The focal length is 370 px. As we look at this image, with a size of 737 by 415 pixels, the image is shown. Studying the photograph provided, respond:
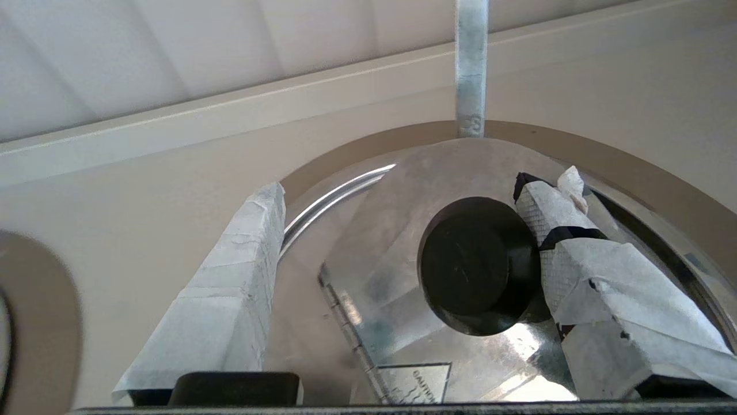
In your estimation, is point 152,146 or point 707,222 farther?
point 152,146

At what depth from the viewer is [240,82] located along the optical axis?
309 millimetres

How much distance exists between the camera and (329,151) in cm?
25.4

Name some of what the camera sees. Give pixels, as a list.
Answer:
- black knob (469, 264)

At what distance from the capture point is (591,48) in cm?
29.8

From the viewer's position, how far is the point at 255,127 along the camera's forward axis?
29.9 cm

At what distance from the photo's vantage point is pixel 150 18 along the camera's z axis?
27.0cm

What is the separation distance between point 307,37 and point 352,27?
0.036 m

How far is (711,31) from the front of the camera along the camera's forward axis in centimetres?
29.7

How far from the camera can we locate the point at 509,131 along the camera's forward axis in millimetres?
247

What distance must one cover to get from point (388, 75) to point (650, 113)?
7.25 inches

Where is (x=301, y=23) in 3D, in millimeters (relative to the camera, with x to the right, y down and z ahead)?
(-53, -143, 286)

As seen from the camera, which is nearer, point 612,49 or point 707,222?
point 707,222

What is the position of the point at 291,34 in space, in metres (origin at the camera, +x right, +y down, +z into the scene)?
(-0.063, -0.137, 0.290)

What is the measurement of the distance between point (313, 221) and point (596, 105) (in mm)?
214

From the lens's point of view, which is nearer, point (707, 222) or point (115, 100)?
point (707, 222)

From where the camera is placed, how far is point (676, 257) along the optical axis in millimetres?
172

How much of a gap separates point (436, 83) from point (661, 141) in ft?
0.518
